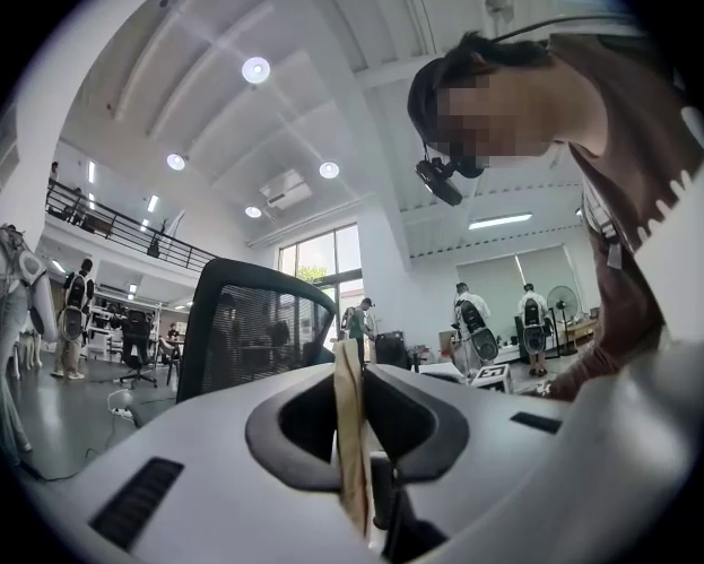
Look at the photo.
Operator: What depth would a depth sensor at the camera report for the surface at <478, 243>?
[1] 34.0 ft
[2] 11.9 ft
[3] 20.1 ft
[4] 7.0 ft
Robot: [2]
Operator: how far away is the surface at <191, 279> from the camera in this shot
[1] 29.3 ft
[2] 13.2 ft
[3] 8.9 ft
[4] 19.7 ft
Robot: [2]
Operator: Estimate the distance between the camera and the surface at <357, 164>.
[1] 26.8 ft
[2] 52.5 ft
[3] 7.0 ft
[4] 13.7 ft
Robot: [4]
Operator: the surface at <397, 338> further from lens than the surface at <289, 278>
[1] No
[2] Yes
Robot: [2]
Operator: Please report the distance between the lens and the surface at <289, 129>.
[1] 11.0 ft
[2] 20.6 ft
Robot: [1]
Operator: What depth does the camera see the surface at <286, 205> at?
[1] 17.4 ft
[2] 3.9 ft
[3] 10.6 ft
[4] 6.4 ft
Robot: [1]
